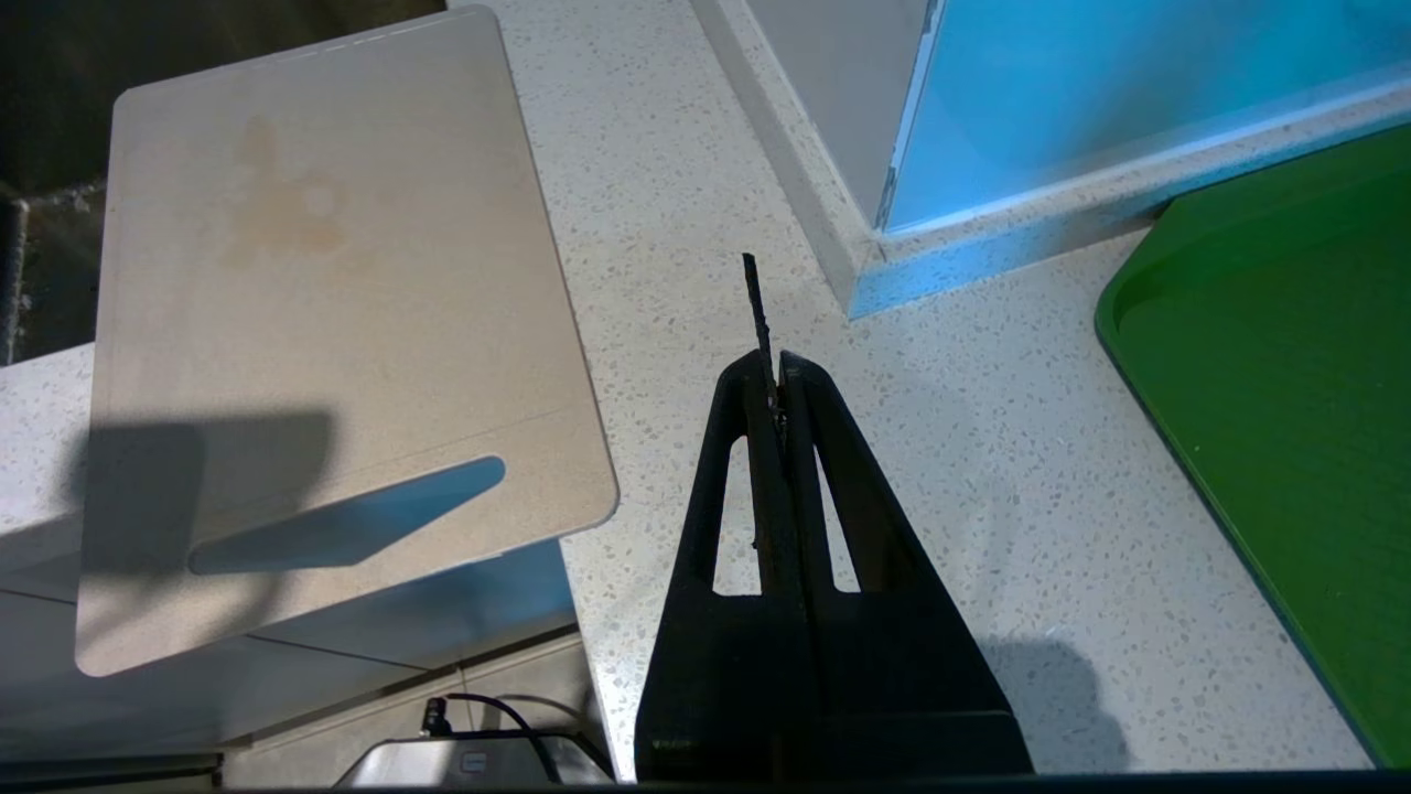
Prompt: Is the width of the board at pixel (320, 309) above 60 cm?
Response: No.

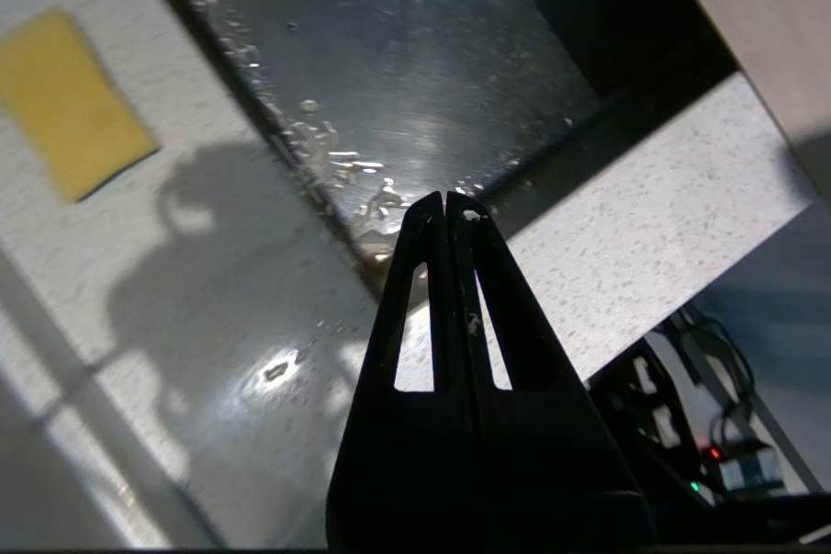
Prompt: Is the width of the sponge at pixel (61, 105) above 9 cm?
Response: No.

